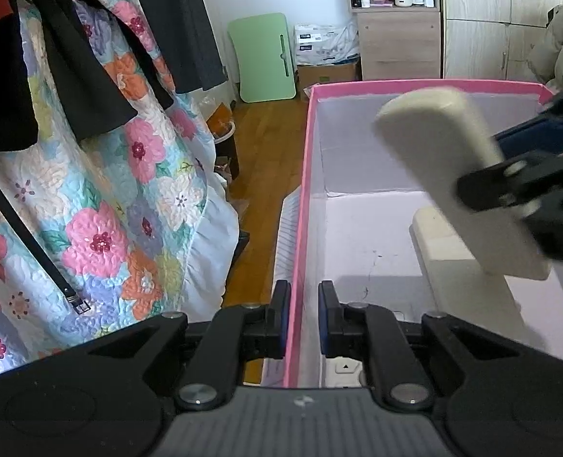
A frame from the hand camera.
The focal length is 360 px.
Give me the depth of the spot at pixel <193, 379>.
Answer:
Somewhere near 2.6 inches.
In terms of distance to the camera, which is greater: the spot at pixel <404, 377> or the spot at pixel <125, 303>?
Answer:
Probably the spot at pixel <125, 303>.
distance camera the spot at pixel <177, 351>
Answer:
3.2 inches from the camera.
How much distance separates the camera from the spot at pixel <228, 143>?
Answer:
It's 60.5 inches away.
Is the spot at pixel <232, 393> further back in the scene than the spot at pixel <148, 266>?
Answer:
no
